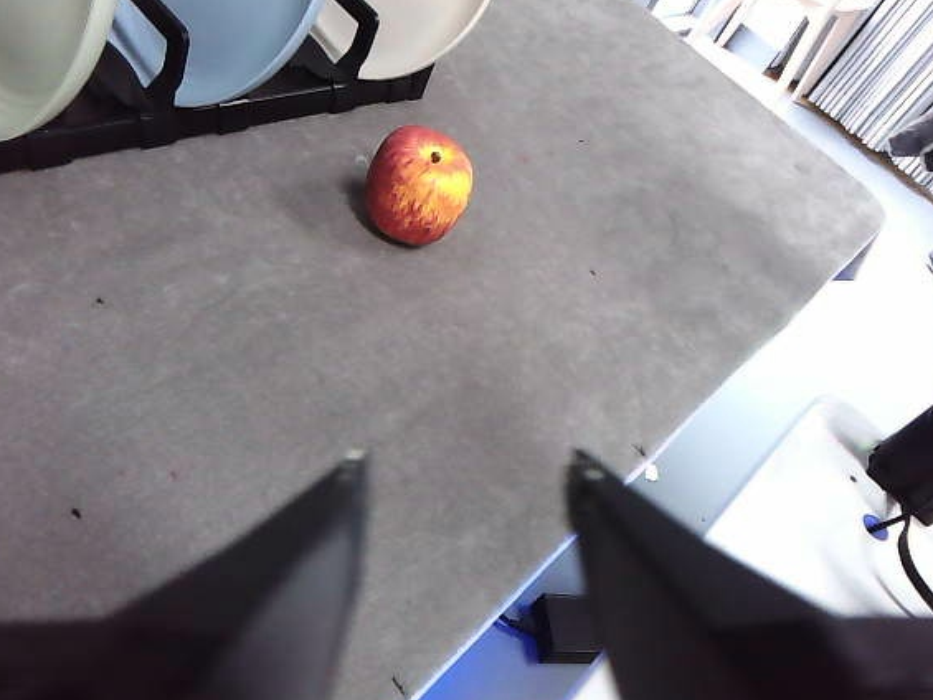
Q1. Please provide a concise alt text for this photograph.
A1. A red and yellow fruit rests on a grey tabletop near a black rack of pastel-coloured plates, with two dark gripper fingers in the foreground.

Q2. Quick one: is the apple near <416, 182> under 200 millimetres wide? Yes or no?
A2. Yes

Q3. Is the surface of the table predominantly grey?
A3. Yes, it is grey.

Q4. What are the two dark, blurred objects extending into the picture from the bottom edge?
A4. The fingers of a gripper.

